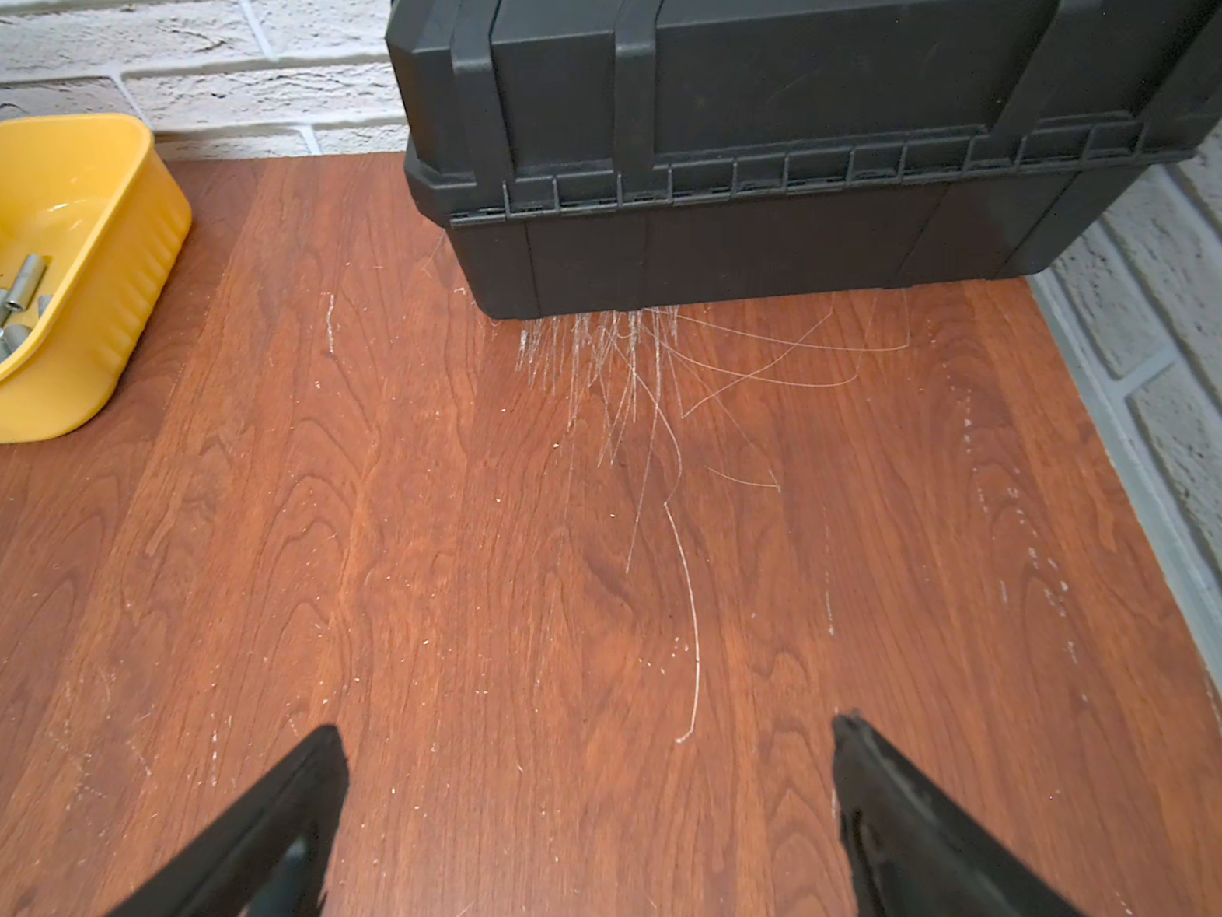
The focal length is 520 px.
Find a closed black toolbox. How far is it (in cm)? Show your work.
Position in the image: (801, 160)
Edges: (404, 158), (1187, 158)
Apparent span = 1187 − 404 = 783 px
Physical span ≈ 40.5 cm
Depth = focal length × physical span ÷ apparent span = 520 × 40.5 ÷ 783 = 26.9 cm
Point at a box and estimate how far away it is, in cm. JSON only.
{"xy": [137, 239], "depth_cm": 38.4}
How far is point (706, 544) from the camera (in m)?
0.288
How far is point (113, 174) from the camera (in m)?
0.438
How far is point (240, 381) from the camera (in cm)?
36.2
